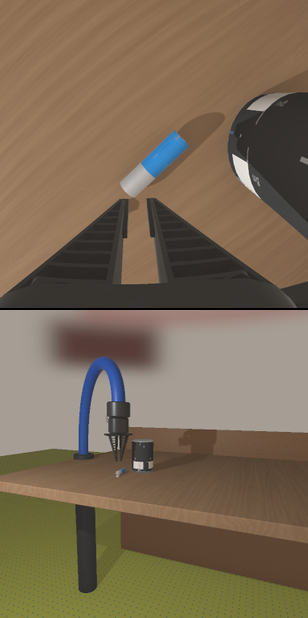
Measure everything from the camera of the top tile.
With the gripper as reference, the battery sits to the right.
The approach depth from the fingertips to the battery is about 3.0 centimetres.
Aligning the fingers with the battery, as seen in the wrist camera, takes a vertical move of 1.2 centimetres up.
